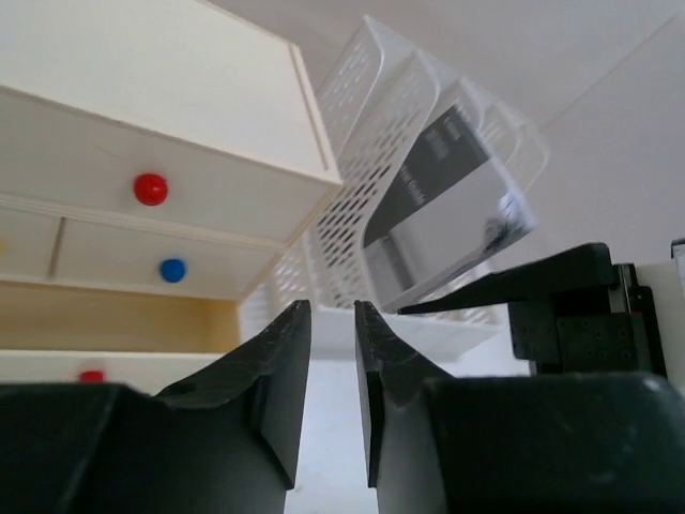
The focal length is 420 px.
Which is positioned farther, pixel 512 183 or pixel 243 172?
pixel 512 183

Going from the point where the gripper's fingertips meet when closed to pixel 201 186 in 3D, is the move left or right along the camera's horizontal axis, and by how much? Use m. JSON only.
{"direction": "left", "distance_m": 0.083}

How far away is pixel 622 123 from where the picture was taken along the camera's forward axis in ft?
2.386

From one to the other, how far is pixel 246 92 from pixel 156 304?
233 mm

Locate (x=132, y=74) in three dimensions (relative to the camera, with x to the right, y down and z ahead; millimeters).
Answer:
(-118, -104, 230)

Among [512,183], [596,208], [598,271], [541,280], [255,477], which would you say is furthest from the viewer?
[596,208]

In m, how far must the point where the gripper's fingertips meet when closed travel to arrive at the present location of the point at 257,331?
0.342

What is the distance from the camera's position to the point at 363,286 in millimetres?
499

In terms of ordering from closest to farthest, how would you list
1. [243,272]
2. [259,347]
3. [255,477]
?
[255,477]
[259,347]
[243,272]

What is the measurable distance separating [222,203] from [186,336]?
0.629ft

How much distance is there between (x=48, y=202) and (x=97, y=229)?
0.033 m

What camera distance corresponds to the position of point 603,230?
734mm

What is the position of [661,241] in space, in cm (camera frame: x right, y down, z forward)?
(50.5, -3.4, 66.2)

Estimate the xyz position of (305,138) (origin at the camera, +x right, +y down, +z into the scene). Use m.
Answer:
(-0.028, -0.087, 0.294)

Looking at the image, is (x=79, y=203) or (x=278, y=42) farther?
(x=278, y=42)

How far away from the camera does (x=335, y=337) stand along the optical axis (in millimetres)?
491

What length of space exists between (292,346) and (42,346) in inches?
13.10

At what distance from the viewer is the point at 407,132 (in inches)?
19.10

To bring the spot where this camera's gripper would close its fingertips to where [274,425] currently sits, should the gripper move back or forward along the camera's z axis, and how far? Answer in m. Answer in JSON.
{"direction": "back", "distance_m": 0.063}

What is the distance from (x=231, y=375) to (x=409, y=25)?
62.7 centimetres

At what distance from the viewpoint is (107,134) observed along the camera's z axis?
21.0 centimetres

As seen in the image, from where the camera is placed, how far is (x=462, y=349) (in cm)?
63.3

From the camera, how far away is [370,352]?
0.095 m

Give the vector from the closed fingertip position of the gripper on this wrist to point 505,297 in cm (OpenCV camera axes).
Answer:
(9.5, 0.3, 8.2)

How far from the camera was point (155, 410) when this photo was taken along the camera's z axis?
1.59 inches

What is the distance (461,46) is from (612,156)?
34.3cm

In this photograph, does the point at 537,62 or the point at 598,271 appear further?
the point at 537,62
